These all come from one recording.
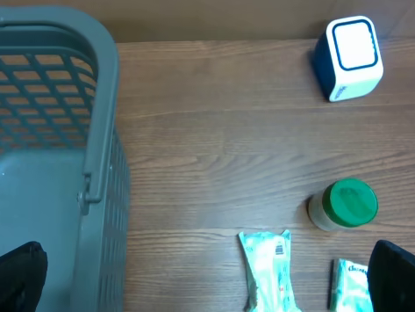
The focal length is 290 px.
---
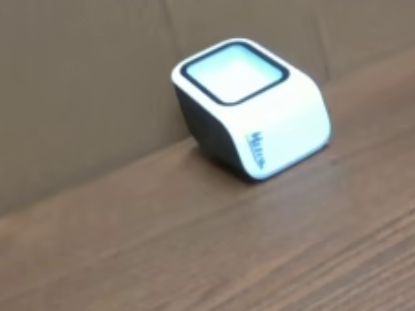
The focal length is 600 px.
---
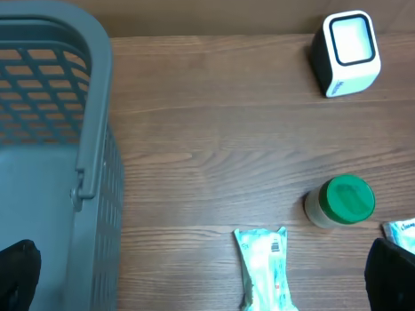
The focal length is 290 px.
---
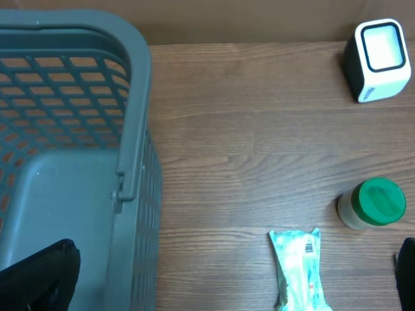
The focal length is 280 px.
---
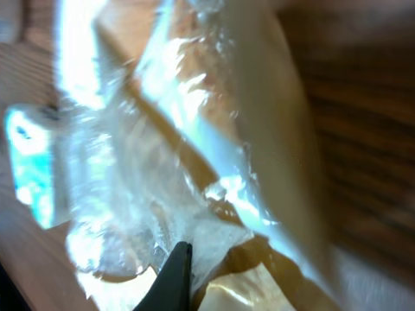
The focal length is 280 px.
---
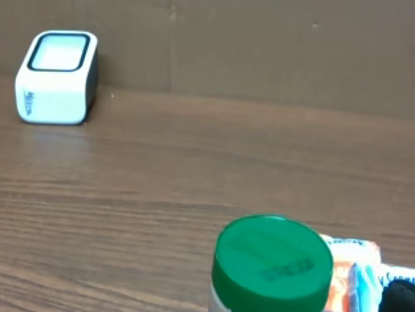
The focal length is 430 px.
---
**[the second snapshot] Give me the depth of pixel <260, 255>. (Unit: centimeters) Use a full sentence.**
Along the camera's viewing axis, pixel <260, 255> is 42.3 centimetres out.

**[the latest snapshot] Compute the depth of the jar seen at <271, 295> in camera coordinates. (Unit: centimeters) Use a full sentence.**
The jar seen at <271, 295> appears at a camera distance of 22.0 centimetres.

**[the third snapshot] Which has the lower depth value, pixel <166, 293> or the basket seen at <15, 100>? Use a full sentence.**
Looking at pixel <166, 293> and the basket seen at <15, 100>, what sits nearer the lens is the basket seen at <15, 100>.

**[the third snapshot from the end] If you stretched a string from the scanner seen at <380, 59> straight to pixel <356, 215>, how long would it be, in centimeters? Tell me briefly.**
Straight-line distance, the scanner seen at <380, 59> to pixel <356, 215>: 28.1 centimetres.

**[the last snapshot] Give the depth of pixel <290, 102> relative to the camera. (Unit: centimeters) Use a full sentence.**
Pixel <290, 102> sits 61.5 centimetres from the camera.

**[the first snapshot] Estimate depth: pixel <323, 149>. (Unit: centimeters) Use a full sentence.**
Relative to the camera, pixel <323, 149> sits at a depth of 51.1 centimetres.

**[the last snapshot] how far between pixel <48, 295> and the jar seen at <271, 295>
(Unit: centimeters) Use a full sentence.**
A straight line from pixel <48, 295> to the jar seen at <271, 295> would be 17.5 centimetres long.

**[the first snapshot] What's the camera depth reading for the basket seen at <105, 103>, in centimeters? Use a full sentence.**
The image puts the basket seen at <105, 103> at a depth of 21.8 centimetres.

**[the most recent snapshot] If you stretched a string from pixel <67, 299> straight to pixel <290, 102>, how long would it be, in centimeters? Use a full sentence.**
The 3D distance between pixel <67, 299> and pixel <290, 102> comes to 41.8 centimetres.

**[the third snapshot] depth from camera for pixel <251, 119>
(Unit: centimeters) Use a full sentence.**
From where the picture was taken, pixel <251, 119> is about 52.4 centimetres away.

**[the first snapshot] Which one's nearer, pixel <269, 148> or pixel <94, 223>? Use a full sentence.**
Of pixel <269, 148> and pixel <94, 223>, the shallower in depth is pixel <94, 223>.

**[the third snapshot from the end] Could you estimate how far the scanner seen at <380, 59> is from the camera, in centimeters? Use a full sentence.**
The distance between the lens and the scanner seen at <380, 59> is 46.7 centimetres.

